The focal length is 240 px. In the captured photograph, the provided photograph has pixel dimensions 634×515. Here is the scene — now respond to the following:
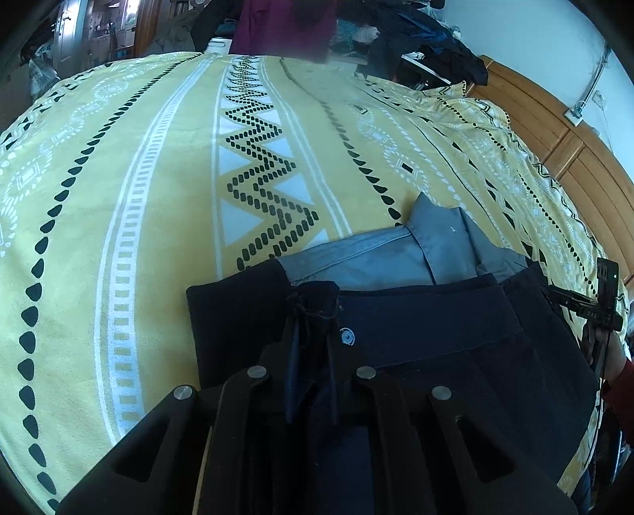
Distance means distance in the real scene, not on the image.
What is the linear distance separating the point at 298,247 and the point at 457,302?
0.429ft

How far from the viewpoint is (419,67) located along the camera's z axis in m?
0.85

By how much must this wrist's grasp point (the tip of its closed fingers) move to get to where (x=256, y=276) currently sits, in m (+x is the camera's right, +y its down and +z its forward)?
(-0.035, -0.028, 0.010)

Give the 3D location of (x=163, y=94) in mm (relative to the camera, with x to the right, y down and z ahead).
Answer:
(-247, -277, 263)

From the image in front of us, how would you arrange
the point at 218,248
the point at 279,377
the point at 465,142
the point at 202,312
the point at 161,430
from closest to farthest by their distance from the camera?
the point at 161,430, the point at 279,377, the point at 202,312, the point at 218,248, the point at 465,142

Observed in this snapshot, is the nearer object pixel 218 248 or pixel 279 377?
pixel 279 377

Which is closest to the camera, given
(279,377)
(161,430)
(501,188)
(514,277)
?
(161,430)

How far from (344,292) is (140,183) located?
0.607ft

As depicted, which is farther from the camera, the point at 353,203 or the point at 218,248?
the point at 353,203

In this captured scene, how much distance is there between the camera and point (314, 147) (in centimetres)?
26.5

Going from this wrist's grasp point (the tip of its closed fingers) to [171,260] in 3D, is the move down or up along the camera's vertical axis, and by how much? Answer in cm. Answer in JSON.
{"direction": "up", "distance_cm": 3.7}

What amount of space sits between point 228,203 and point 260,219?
0.095ft

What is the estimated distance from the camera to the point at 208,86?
0.31 m

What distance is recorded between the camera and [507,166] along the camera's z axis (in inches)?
22.75

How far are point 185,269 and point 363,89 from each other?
787 mm

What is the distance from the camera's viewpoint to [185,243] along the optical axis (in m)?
0.14

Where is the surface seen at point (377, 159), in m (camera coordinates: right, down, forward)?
(0.084, -0.145, 0.305)

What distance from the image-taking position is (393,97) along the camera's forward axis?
717 millimetres

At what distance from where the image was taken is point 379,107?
0.48 meters

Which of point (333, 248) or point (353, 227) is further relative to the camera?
point (353, 227)

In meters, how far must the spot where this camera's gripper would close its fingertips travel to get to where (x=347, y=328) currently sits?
0.02

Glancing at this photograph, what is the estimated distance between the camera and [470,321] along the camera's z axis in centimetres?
15.7

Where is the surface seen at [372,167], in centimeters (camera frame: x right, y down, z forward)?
(7.1, -12.2, 28.4)

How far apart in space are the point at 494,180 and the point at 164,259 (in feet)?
2.34

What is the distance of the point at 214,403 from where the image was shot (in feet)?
0.20

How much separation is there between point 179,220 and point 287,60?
0.86 m

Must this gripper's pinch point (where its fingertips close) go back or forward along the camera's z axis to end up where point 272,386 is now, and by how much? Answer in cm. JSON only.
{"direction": "back", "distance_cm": 6.1}
